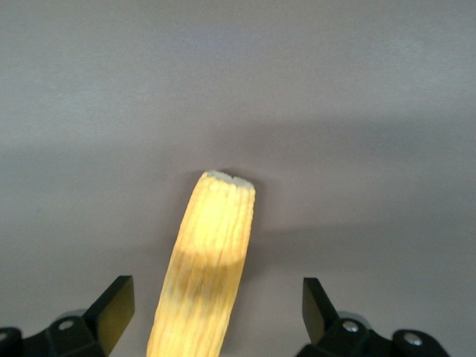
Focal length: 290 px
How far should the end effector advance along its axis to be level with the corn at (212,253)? 1.1 cm from the fingertips.
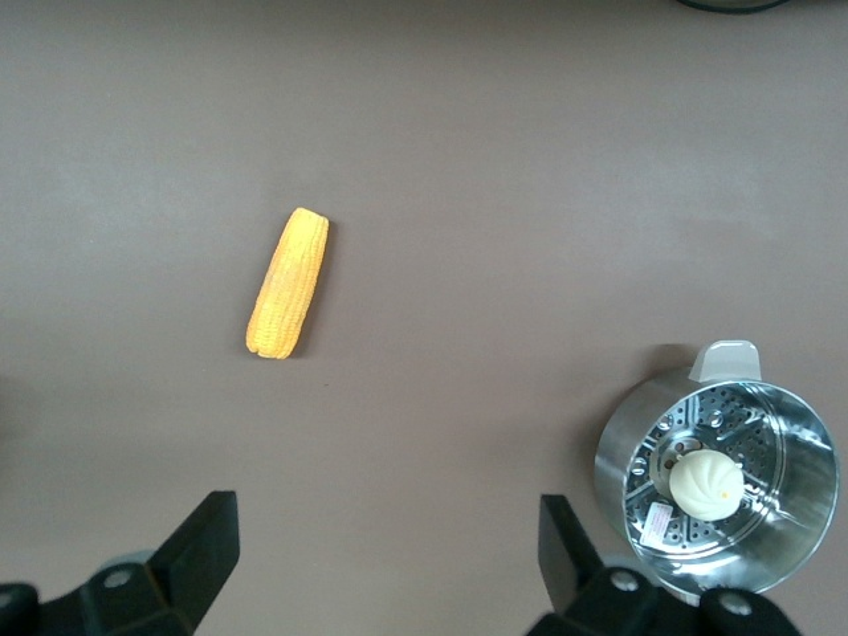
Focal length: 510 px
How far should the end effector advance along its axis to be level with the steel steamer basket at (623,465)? 34.6 cm from the fingertips.
